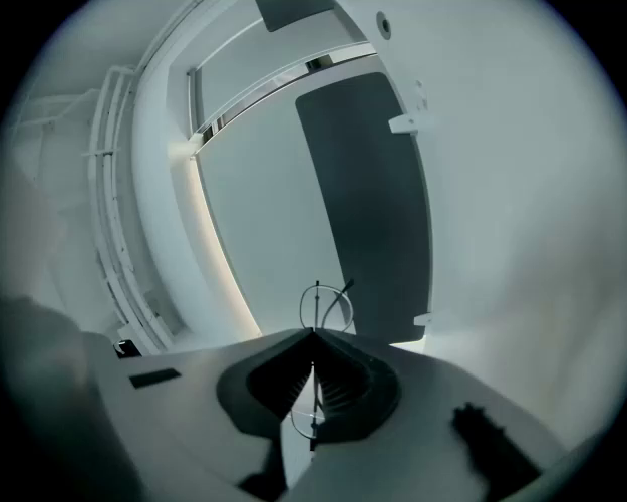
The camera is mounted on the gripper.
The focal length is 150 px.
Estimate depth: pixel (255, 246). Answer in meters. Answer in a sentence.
The camera is separated from pixel (255, 246) by 0.728 meters.
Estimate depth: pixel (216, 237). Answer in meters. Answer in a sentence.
The camera is separated from pixel (216, 237) by 0.818 meters.
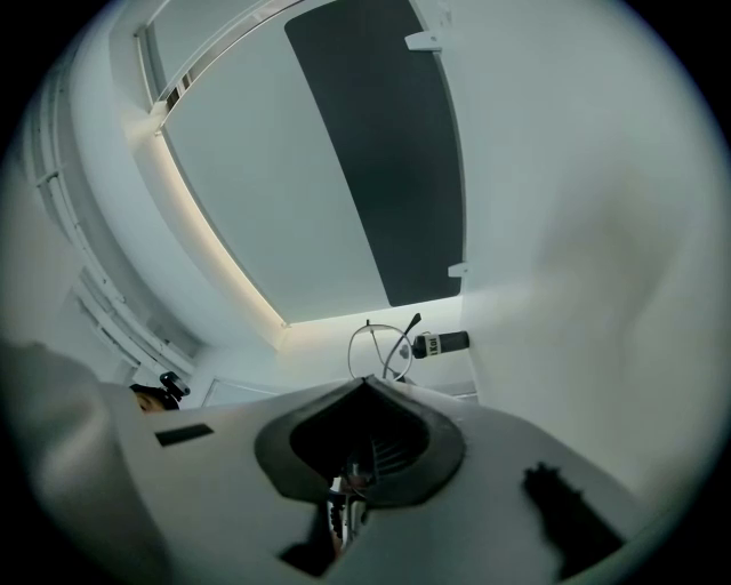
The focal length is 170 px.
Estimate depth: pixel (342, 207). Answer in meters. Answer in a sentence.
The camera is separated from pixel (342, 207) by 0.542 meters.
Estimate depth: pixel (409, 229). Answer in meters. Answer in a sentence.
The camera is separated from pixel (409, 229) by 0.408 meters.
